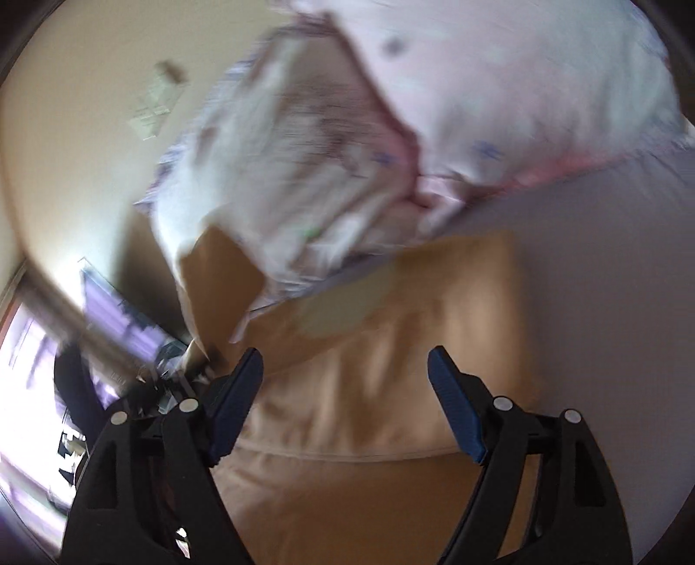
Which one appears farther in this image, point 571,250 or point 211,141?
point 211,141

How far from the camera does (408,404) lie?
190mm

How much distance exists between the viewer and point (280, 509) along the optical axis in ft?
0.598

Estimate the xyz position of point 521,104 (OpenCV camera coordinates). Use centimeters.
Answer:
(16.0, -16.7, 16.6)

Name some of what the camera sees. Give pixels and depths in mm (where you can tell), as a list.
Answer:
- dark flat television screen (117, 322)
- cream wall (78, 96)
- tan garment (391, 391): 208 mm
- pale lavender-grey sheet (608, 270)

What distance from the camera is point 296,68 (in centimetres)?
22.9

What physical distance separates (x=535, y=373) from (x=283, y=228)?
1.033 feet

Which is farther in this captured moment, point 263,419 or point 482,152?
point 263,419

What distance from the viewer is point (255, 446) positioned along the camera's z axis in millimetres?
257

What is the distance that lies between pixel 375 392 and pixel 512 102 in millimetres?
294

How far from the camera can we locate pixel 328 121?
0.857 feet

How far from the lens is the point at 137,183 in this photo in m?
0.481

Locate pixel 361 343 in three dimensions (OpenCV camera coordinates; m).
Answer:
(0.013, 0.058, 0.266)

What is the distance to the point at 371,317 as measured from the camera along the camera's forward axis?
28.3 cm

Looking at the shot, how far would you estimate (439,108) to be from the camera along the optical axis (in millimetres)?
209

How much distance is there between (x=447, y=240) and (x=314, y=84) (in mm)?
231

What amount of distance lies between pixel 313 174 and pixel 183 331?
91.2 cm

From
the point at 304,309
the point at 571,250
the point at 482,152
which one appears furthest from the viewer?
the point at 304,309
